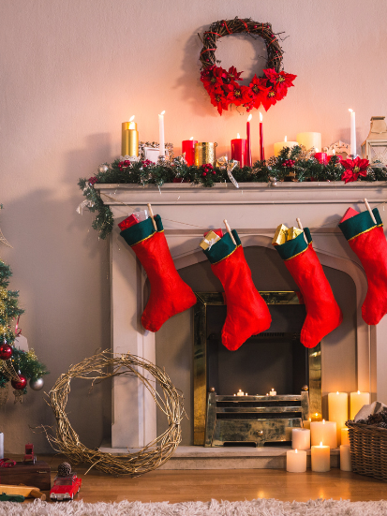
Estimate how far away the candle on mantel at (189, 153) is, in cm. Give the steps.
Edge pixels: (192, 138), (189, 166)
True span ~ 14.8 cm
Apparent span = sqrt((192 - 189)**2 + (166 - 138)**2) = 28 px
Focal length ~ 580 px
Depth = focal length * true span / apparent span = 580 * 14.8 / 28 = 306.6 cm
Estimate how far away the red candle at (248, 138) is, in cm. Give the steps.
Edge pixels: (249, 114), (248, 166)
True span ~ 27.5 cm
Apparent span = sqrt((249 - 248)**2 + (166 - 114)**2) = 52 px
Depth = focal length * true span / apparent span = 580 * 27.5 / 52 = 306.7 cm
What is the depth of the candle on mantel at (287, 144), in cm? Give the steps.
Edge pixels: (274, 155), (297, 142)
True span ~ 14.0 cm
Apparent span = sqrt((297 - 274)**2 + (155 - 142)**2) = 26 px
Depth = focal length * true span / apparent span = 580 * 14.0 / 26 = 312.3 cm
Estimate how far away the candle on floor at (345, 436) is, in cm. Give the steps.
Edge pixels: (345, 427), (345, 445)
True span ~ 9.2 cm
Apparent span = 445 - 427 = 18 px
Depth = focal length * true span / apparent span = 580 * 9.2 / 18 = 296.4 cm
